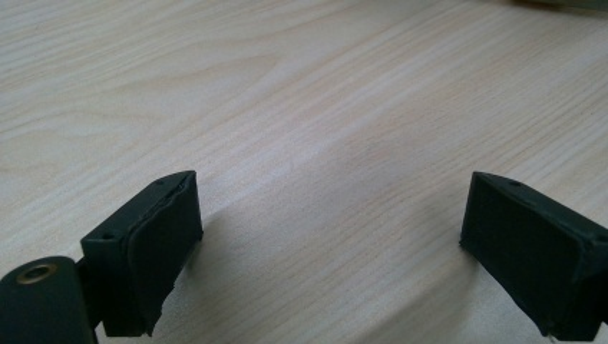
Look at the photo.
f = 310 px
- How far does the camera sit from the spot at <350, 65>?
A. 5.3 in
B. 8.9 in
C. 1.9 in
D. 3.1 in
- A
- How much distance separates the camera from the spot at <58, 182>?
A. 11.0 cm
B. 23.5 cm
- A
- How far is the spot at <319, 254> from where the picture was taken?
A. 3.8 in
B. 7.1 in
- A
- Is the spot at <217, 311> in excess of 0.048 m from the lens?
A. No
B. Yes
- B
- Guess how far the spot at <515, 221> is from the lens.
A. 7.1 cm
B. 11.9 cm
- A
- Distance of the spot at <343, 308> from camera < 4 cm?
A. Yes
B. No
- B
